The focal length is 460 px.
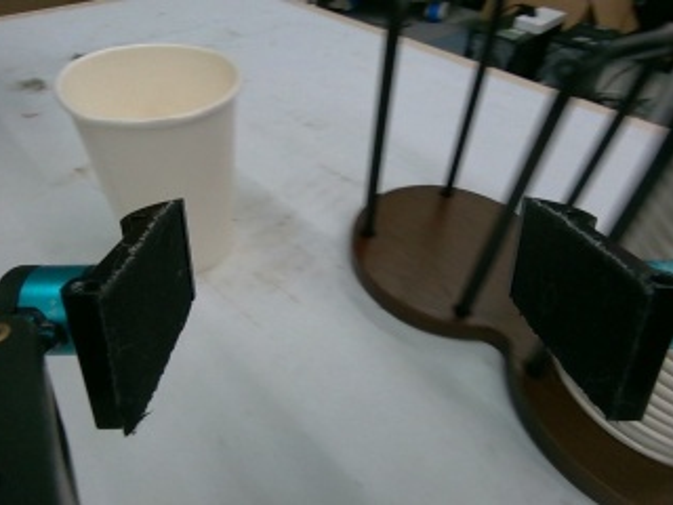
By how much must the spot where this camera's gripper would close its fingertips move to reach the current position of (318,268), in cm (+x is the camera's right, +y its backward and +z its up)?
(-1.3, -12.5, -0.2)

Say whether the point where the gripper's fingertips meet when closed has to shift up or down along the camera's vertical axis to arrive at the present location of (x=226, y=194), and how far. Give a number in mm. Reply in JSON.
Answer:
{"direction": "up", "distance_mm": 34}

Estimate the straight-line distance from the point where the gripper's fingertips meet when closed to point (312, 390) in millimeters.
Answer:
90

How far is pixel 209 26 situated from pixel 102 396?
52.1 cm

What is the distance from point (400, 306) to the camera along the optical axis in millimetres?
213

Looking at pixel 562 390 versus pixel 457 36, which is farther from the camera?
pixel 457 36

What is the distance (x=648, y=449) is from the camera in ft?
0.544

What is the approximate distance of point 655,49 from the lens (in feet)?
0.447

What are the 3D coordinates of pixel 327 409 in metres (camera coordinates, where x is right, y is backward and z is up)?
(-0.004, -0.181, -0.062)

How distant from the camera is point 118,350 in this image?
6.5 cm

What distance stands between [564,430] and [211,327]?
5.82 inches

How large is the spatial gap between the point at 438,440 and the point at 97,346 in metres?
0.147

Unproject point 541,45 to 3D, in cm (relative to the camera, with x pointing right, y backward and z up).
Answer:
(69.5, -157.6, 70.3)

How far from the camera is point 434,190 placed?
0.280 metres

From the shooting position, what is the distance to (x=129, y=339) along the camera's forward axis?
0.223ft

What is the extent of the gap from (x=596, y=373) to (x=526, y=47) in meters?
1.698

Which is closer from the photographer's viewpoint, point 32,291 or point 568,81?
point 32,291

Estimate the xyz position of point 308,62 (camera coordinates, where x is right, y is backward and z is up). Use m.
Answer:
(-0.028, -0.441, 0.184)

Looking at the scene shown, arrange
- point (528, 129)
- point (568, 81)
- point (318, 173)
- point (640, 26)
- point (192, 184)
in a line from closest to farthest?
point (568, 81), point (192, 184), point (318, 173), point (528, 129), point (640, 26)

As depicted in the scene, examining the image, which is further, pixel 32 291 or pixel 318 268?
pixel 318 268

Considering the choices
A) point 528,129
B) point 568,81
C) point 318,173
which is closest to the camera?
point 568,81

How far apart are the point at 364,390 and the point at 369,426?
16 mm

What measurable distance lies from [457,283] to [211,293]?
11.9cm

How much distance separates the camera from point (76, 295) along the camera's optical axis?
6.0 cm

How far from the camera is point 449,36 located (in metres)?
2.548

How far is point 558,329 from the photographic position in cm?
8.5

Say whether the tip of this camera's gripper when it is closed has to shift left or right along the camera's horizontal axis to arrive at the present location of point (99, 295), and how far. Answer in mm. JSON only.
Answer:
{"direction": "left", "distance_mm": 36}
